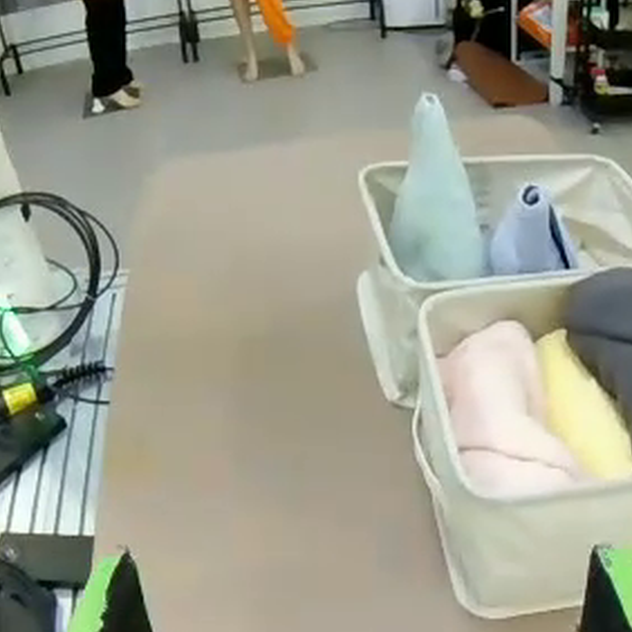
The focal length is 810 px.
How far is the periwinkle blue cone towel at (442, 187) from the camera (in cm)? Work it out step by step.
Real size: about 7.3 cm
Opposite edges: (398, 199), (470, 181)
Size in pixels = sqrt((470 - 398)^2 + (199 - 181)^2) = 74 px
Depth = focal length * real size / size in pixels = 810 * 7.3 / 74 = 79.9 cm
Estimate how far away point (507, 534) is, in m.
0.490
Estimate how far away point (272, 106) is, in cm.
338.6
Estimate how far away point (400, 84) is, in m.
3.560
